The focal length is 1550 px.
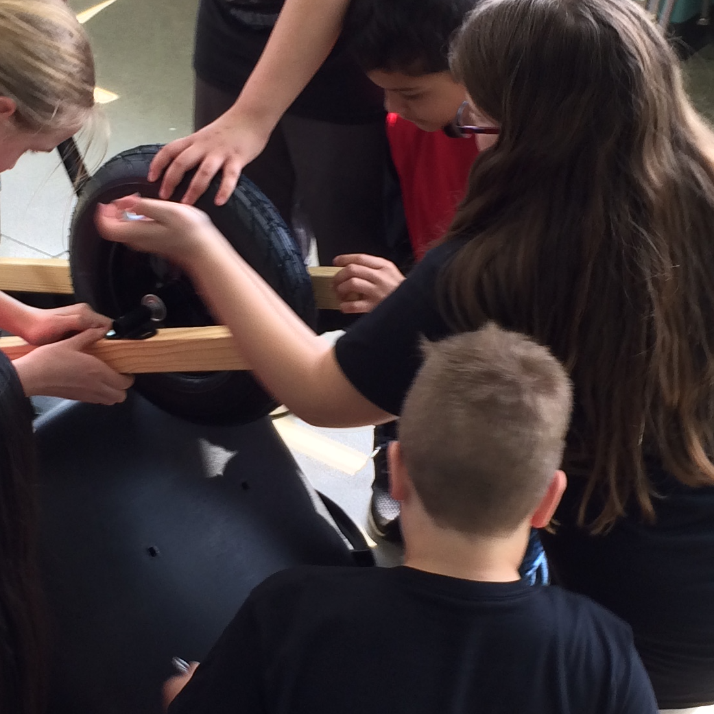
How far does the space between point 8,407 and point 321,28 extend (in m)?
0.82

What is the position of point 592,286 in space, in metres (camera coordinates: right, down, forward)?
(0.22, -0.07, 1.45)

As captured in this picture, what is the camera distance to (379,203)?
226cm

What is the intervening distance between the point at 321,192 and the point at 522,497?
1.00 meters

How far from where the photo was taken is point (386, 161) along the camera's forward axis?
2.23 m

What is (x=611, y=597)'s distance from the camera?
1.69m

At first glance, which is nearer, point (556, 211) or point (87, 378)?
point (556, 211)

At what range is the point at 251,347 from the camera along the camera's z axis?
5.34 feet

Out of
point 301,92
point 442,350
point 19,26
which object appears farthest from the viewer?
point 301,92

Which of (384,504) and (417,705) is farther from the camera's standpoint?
(384,504)

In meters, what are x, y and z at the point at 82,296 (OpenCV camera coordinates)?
(-0.35, -0.08, 1.98)

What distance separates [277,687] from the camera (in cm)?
141

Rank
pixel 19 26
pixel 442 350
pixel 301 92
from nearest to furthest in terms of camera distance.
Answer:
pixel 442 350
pixel 19 26
pixel 301 92

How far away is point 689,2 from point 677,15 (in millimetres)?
61

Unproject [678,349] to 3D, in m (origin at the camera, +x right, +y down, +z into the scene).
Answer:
(0.30, -0.01, 1.47)

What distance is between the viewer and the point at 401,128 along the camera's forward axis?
7.14ft

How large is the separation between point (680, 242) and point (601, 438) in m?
0.20

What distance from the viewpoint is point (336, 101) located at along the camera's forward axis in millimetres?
2161

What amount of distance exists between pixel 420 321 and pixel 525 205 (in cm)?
15

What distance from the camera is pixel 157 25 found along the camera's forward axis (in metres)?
4.05

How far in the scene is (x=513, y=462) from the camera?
1.32 m

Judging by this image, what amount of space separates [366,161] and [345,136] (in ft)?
0.17

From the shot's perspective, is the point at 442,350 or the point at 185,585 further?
the point at 185,585
